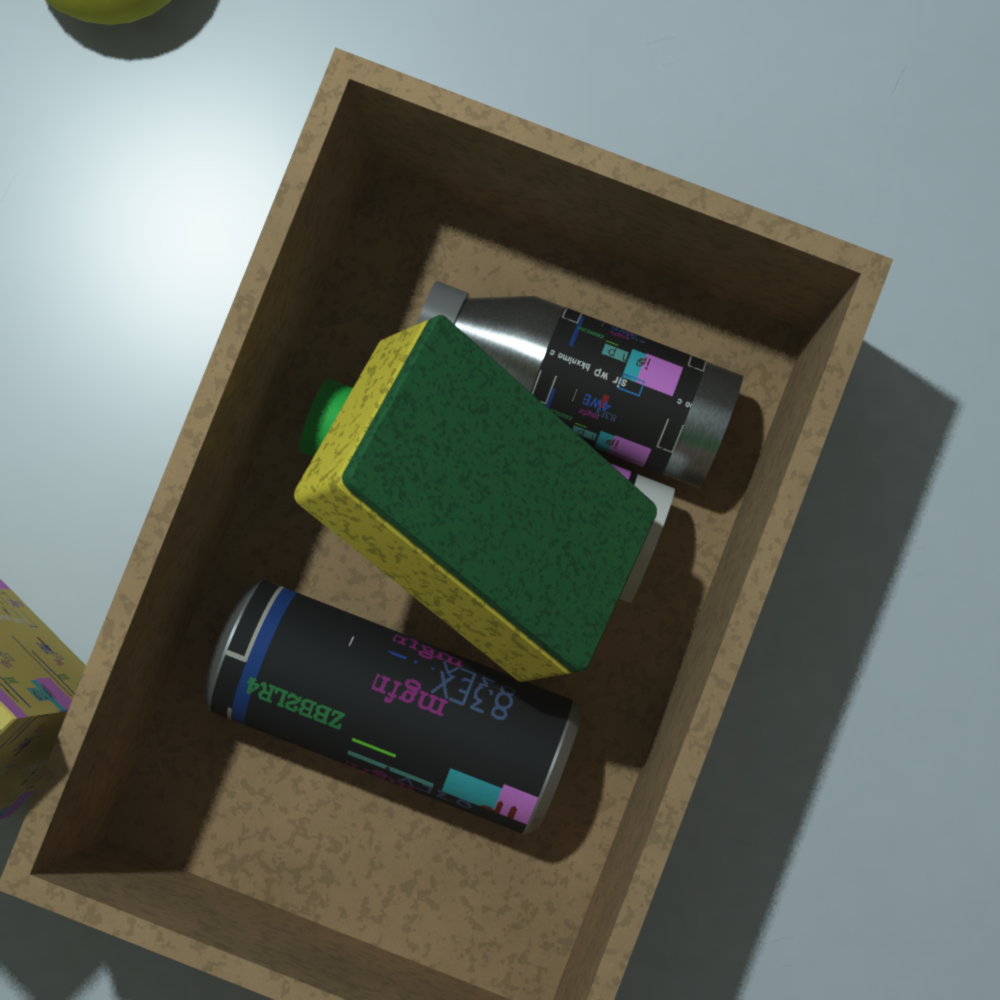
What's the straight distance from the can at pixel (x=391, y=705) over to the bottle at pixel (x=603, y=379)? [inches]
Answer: Straight line: 5.6 in.
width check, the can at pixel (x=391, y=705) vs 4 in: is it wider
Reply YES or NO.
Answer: NO
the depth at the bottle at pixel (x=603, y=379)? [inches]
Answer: Estimated at 28.0 in.
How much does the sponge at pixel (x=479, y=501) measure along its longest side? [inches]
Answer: I'd say 4.5 in.
